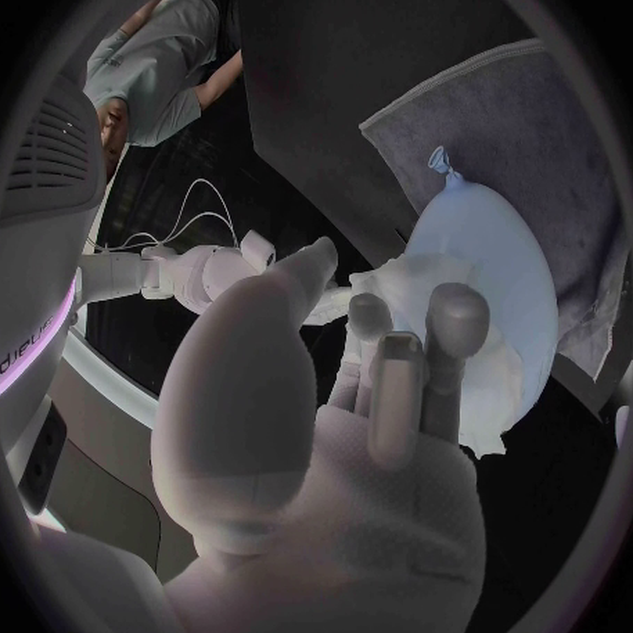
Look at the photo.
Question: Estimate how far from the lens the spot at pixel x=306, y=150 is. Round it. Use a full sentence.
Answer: In camera coordinates, the spot at pixel x=306, y=150 has a depth of 0.32 m.

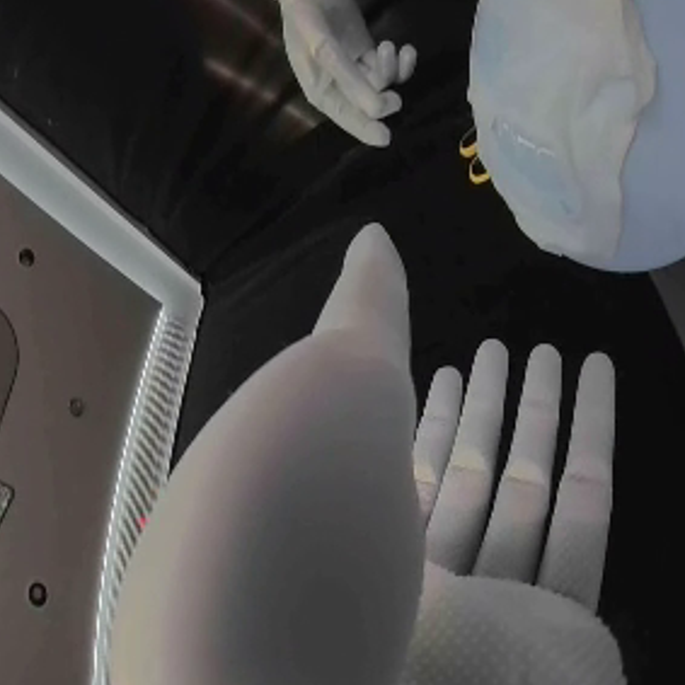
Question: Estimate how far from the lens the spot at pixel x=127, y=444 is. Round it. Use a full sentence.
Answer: In camera coordinates, the spot at pixel x=127, y=444 has a depth of 1.11 m.

